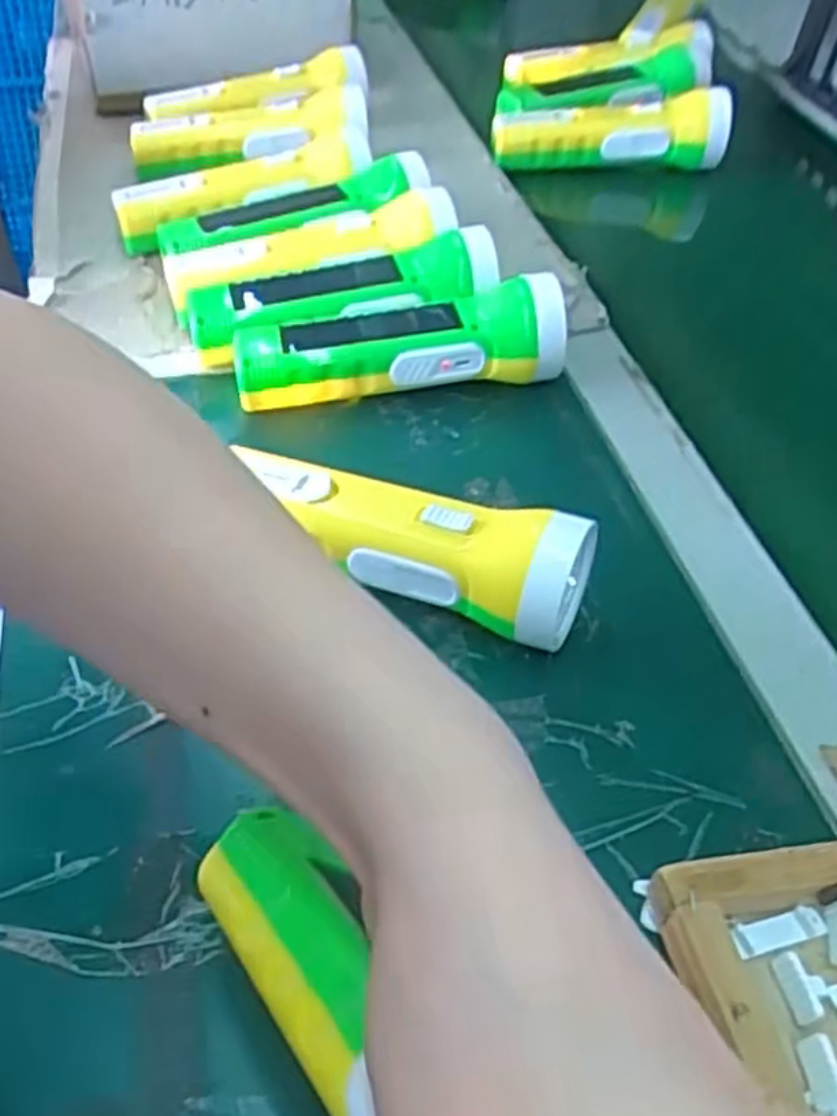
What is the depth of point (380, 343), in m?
0.454
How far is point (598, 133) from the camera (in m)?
0.668
